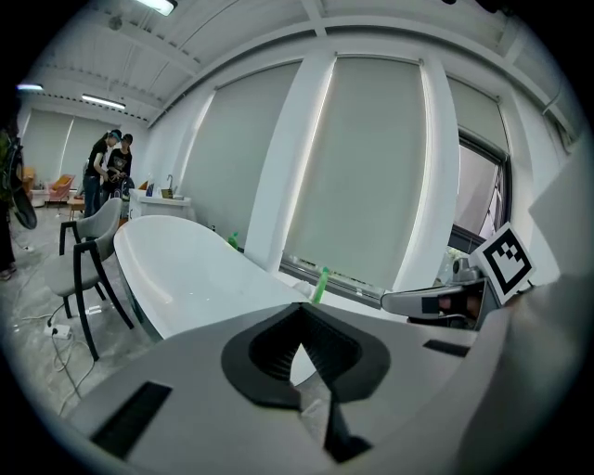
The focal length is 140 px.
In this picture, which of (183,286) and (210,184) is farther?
(210,184)

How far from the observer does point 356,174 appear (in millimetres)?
780

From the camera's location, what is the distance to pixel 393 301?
148 millimetres

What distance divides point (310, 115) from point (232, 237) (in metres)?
1.023

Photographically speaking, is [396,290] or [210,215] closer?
[396,290]

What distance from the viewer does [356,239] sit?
802mm

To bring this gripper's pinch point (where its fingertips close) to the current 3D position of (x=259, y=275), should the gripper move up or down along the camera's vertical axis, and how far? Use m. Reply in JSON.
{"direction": "down", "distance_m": 0.170}

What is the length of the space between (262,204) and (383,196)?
73.3cm

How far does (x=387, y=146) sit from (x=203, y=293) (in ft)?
5.162

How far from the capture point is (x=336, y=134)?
31.54 inches

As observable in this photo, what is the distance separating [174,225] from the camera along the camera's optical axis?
0.815 meters

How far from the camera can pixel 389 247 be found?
0.735 metres

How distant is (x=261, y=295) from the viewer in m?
0.758

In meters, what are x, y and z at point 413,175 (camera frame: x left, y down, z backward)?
(-0.692, -0.361, -0.657)

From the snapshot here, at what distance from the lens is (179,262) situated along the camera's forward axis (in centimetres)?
80.7

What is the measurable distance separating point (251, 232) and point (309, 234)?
1.242 ft

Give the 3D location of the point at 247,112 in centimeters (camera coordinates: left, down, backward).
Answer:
(49.8, -123.2, -108.1)

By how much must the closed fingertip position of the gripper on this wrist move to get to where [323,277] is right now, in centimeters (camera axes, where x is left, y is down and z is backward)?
(-13.4, 17.4, -62.8)

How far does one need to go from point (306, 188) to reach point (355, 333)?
913 mm

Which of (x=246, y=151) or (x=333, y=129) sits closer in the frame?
(x=333, y=129)

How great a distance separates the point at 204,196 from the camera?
1277 millimetres

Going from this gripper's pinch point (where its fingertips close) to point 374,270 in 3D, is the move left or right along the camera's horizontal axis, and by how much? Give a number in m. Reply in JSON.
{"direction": "right", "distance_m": 0.457}

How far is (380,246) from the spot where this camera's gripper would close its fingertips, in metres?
0.803

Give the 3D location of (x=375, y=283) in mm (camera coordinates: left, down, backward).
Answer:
(-477, 290, -769)

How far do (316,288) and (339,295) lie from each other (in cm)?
28.5
